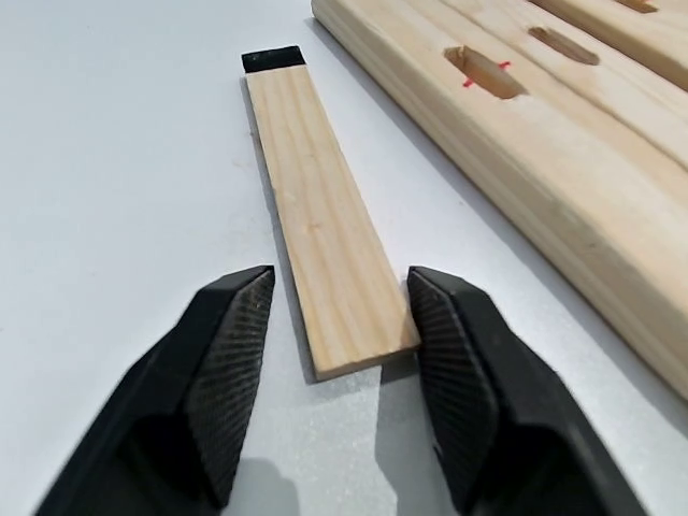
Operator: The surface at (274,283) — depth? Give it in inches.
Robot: 4.1
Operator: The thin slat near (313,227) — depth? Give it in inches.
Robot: 4.1
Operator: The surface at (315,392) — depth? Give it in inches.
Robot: 3.4
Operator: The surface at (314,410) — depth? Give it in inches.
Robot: 3.4
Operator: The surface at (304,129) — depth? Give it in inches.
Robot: 5.2
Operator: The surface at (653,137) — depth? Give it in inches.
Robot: 4.3
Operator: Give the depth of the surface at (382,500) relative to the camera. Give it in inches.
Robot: 2.9
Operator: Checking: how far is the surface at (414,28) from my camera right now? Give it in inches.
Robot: 6.0
